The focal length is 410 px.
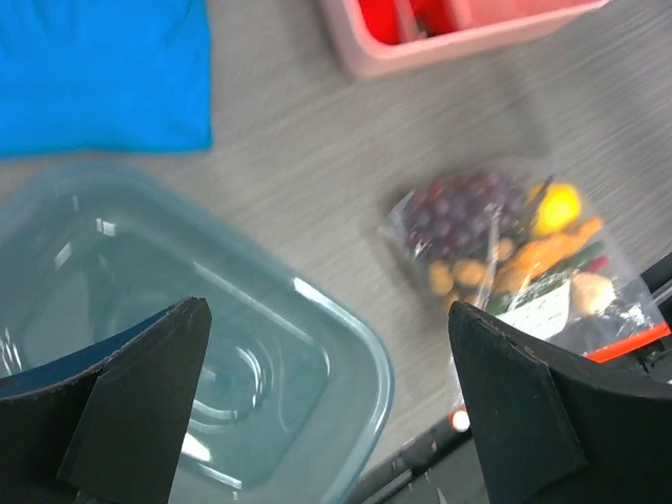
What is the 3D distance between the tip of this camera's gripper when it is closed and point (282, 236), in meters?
0.289

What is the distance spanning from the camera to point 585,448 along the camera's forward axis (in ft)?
0.226

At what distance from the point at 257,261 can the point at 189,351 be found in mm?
300

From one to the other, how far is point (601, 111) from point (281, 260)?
1.513 feet

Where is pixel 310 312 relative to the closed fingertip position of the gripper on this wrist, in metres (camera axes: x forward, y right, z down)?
(0.288, -0.025, 0.043)

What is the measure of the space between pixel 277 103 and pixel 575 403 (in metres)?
0.418

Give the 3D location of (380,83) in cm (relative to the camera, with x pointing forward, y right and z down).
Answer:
(46.1, 4.9, -19.2)

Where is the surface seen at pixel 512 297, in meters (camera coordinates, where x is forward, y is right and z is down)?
(0.393, 0.168, 0.041)

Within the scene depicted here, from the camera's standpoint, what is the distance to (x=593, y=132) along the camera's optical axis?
20.98 inches

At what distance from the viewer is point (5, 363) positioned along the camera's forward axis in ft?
1.204

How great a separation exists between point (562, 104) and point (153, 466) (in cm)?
58.9

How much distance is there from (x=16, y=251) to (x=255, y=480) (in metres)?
0.318

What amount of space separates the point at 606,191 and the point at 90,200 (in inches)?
23.89

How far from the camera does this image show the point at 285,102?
0.434m

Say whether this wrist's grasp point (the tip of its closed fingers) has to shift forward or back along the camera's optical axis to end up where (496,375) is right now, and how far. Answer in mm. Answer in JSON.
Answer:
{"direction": "back", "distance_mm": 44}

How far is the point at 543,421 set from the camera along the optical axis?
0.270 ft

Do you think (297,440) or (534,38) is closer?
(297,440)

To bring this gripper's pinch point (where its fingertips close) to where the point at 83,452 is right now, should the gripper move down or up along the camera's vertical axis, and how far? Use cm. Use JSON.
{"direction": "down", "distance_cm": 1.8}

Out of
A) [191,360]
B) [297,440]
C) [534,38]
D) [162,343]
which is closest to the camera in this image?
[162,343]

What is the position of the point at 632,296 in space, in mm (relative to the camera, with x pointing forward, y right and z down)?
(435, 315, 45)

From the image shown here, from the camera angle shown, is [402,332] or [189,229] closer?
[189,229]

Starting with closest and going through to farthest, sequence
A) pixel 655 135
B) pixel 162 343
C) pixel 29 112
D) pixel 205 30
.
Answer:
pixel 162 343 → pixel 29 112 → pixel 205 30 → pixel 655 135

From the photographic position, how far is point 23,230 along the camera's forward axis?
1.225ft

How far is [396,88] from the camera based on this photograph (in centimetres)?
46.5

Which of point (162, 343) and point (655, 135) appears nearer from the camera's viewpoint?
point (162, 343)

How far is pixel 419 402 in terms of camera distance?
46.8 centimetres

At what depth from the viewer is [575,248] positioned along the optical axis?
1.408 ft
